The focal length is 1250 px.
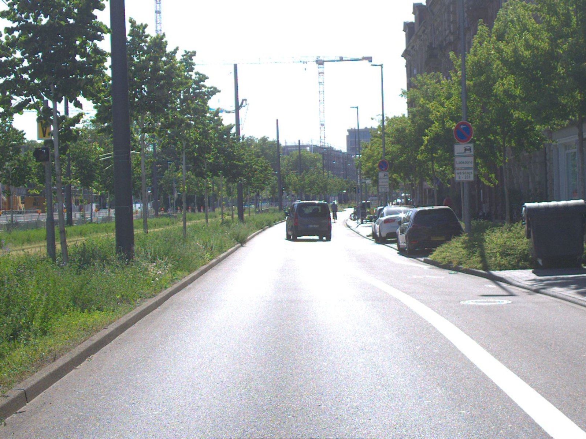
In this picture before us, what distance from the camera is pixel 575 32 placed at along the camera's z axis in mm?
28725

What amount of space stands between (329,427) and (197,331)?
6605 mm

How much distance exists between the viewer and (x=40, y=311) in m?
13.7

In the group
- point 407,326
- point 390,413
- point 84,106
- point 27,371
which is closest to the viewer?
point 390,413

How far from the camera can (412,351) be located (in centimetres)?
1305

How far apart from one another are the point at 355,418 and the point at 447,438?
0.93 metres

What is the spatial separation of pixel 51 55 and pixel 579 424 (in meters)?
11.9

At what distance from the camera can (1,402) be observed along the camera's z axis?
9187mm

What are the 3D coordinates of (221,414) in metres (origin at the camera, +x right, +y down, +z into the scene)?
(-0.53, 1.43, 9.24)

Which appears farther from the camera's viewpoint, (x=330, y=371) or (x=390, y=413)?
(x=330, y=371)

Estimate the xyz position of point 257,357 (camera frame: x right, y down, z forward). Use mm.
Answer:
(-354, 1369, 12514)

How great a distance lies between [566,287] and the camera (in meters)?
22.1

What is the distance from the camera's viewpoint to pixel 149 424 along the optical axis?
8796 millimetres

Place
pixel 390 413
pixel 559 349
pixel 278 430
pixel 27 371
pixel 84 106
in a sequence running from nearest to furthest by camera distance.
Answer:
1. pixel 278 430
2. pixel 390 413
3. pixel 27 371
4. pixel 559 349
5. pixel 84 106

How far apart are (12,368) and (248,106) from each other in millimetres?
63657

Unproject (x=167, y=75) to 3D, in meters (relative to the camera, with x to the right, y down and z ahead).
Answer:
(-2.80, -3.20, 27.99)

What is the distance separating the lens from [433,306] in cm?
1895

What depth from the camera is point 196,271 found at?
87.3 ft

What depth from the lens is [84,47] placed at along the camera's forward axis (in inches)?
743

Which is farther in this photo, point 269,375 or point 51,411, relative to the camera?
point 269,375

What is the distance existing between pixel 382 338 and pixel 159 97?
1509 cm

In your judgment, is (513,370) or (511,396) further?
(513,370)

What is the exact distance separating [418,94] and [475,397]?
49.5 metres
